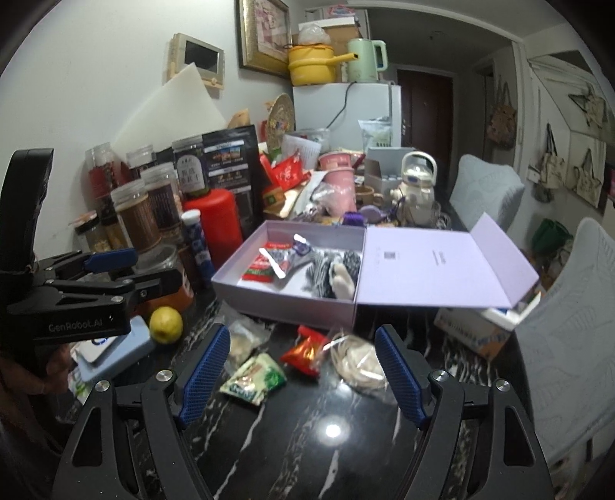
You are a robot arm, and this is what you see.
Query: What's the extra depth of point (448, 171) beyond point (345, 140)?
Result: Roughly 215.2 centimetres.
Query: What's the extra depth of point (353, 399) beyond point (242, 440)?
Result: Roughly 3.8 centimetres.
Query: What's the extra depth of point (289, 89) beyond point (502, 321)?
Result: Roughly 83.6 centimetres.
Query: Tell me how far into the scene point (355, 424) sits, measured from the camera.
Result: Roughly 20.9 centimetres.
